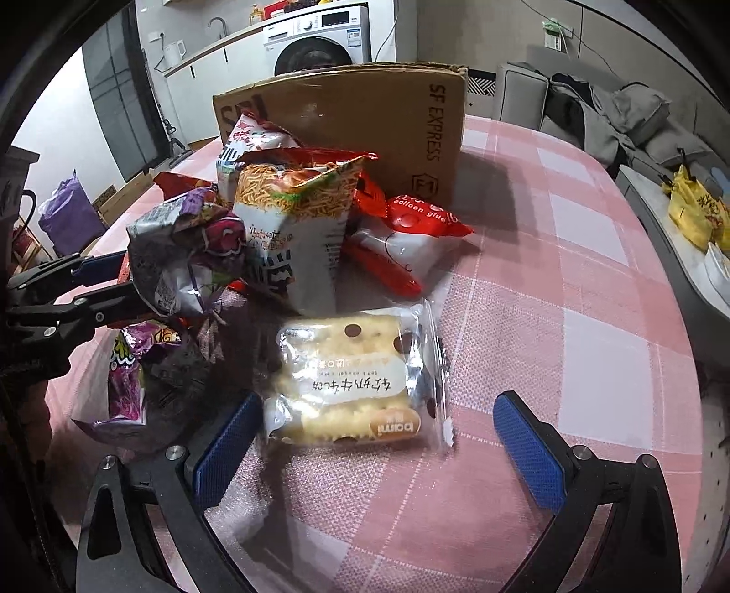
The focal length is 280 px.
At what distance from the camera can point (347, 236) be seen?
177mm

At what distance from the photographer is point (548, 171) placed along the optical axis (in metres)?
0.292

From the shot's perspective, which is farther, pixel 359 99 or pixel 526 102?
pixel 526 102

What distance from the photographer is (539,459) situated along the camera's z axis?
70 millimetres

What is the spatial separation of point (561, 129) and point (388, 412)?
5.079 feet

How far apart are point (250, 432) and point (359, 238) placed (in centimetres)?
13.0

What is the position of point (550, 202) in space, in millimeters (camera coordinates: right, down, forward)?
(188, -124, 247)

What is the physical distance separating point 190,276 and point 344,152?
0.339ft

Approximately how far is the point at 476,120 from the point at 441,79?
1.283 ft

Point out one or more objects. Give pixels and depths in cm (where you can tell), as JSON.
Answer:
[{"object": "clear-wrapped yellow cake pack", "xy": [351, 383]}, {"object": "red bag", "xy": [411, 237], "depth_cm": 17.2}]

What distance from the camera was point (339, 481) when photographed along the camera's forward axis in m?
0.120

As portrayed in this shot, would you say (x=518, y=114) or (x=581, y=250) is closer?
(x=581, y=250)

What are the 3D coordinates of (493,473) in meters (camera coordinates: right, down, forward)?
(0.058, 0.080, 0.118)

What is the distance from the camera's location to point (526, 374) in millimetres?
148

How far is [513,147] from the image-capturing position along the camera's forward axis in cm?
33.2

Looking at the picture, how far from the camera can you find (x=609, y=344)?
0.503 feet

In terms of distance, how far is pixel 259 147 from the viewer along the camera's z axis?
0.160 metres

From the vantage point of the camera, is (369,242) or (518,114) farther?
(518,114)
